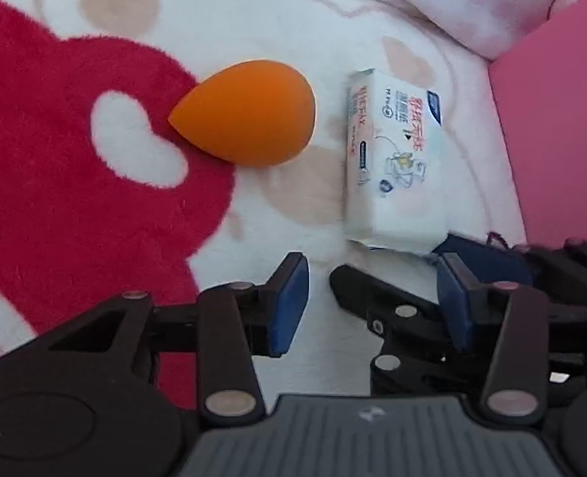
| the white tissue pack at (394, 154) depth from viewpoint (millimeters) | 202 |
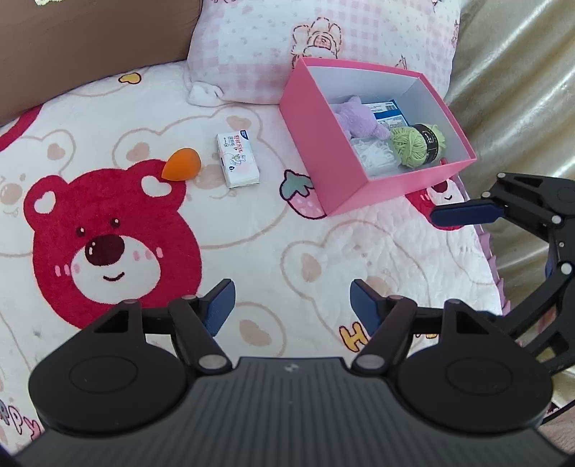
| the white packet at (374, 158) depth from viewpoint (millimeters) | 407 |
